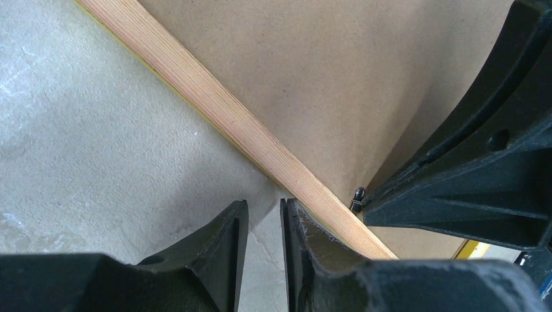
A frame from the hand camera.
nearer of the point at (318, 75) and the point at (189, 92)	The point at (189, 92).
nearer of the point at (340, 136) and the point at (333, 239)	The point at (333, 239).
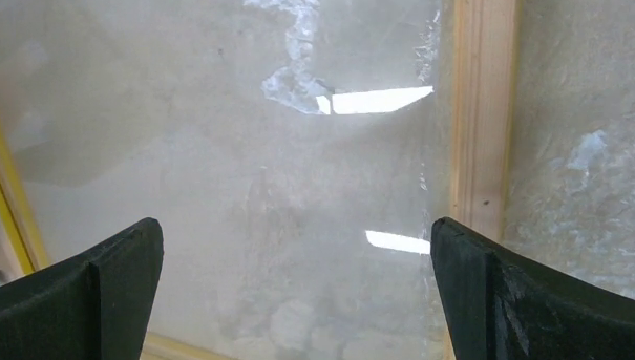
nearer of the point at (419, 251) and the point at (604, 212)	The point at (604, 212).
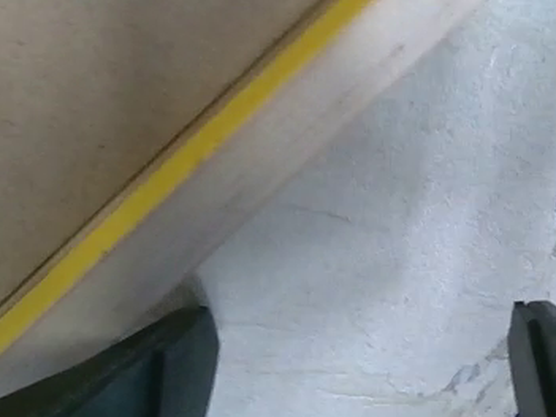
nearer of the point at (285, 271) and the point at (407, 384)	The point at (285, 271).
